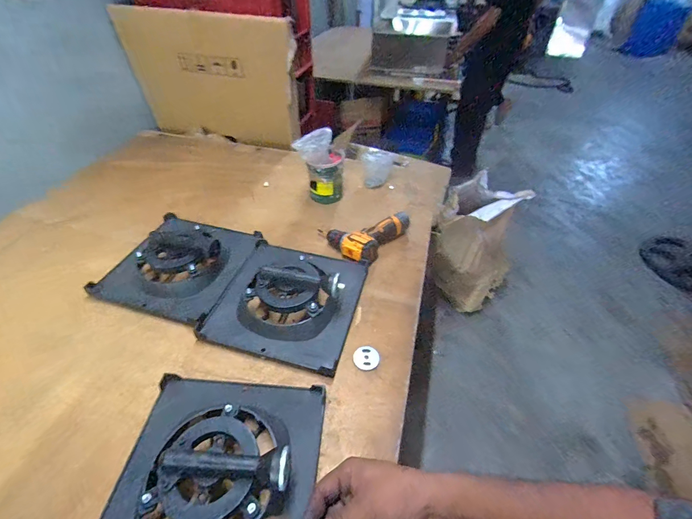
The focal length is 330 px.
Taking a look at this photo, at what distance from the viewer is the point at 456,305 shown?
5.553ft

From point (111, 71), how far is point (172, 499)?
4.724 feet

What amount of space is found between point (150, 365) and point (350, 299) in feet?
1.348

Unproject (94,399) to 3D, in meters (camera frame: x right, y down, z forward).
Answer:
(-0.444, 0.247, 0.590)

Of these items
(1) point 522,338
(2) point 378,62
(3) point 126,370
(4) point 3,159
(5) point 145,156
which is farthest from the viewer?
(2) point 378,62

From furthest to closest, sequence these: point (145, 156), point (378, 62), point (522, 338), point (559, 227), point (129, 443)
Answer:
1. point (559, 227)
2. point (378, 62)
3. point (522, 338)
4. point (145, 156)
5. point (129, 443)

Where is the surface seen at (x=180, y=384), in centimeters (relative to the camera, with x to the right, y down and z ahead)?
(-29.2, 22.1, 58.8)

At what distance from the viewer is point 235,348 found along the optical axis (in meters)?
0.660

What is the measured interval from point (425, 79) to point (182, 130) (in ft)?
4.479

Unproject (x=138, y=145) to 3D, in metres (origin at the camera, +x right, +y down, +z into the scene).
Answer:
(-0.789, -0.433, 1.269)

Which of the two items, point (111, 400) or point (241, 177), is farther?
point (241, 177)

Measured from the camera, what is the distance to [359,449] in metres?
0.545

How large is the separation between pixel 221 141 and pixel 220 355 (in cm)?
94.8

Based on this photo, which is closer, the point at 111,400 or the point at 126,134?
the point at 111,400

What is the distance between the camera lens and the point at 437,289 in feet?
5.568

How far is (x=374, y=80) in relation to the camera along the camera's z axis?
2.084 meters

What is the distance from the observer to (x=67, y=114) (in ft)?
3.747

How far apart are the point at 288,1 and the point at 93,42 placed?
2.331ft

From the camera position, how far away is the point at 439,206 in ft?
4.343

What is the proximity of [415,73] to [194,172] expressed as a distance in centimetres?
144.1

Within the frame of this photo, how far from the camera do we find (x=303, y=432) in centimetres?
54.7

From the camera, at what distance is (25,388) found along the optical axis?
60.2 cm
